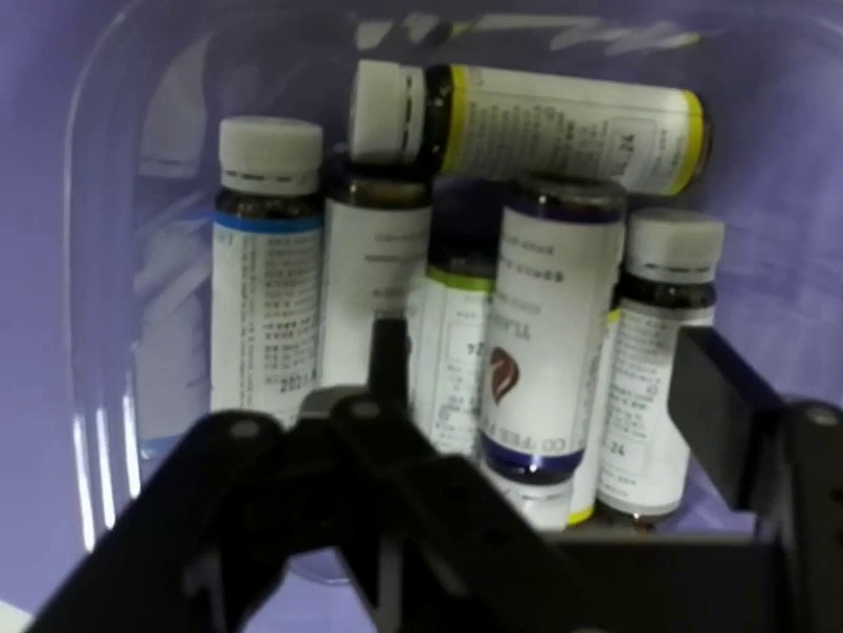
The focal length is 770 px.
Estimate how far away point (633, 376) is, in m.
0.19
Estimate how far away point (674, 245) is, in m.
0.18
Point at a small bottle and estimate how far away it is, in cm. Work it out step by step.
Location: (446, 117)
Edge pixels: (351, 110), (710, 144)
Size in pixels = sqrt((710 - 351)^2 + (144 - 110)^2) = 361 px
Real size: about 7.7 cm
Distance = focal length * real size / size in pixels = 770 * 7.7 / 361 = 16.4 cm
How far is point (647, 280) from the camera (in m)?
0.18
